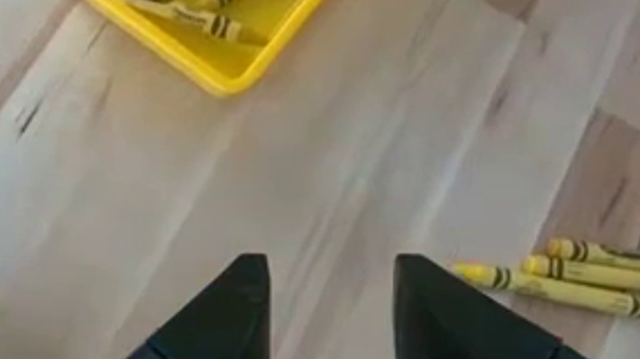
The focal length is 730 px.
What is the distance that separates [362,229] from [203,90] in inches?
3.52

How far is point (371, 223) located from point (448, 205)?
35 millimetres

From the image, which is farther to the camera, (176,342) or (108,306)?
(108,306)

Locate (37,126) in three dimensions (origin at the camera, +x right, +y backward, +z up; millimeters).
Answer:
(-116, -291, 22)

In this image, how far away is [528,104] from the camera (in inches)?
13.15

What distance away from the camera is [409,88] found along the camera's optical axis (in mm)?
325

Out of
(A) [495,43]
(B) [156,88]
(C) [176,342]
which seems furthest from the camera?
(A) [495,43]

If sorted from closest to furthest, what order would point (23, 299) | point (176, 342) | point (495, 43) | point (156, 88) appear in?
point (176, 342) < point (23, 299) < point (156, 88) < point (495, 43)

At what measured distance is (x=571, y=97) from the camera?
339 mm

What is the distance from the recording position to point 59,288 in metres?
0.279

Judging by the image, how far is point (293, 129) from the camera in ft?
1.020

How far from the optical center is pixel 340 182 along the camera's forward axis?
1.016 ft

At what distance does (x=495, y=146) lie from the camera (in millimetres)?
326

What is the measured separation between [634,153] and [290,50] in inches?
6.39

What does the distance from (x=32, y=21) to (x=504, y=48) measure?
0.210 meters

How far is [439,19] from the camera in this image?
0.336 metres

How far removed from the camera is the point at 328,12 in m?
0.326

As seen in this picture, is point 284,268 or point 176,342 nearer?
point 176,342

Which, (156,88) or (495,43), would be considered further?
(495,43)

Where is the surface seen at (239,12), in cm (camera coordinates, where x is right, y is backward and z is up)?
(-3.5, -31.0, 7.2)

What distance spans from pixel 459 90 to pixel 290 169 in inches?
3.36

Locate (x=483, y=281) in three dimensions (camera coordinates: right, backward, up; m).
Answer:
(0.068, -0.309, -0.042)

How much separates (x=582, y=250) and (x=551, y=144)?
49 millimetres
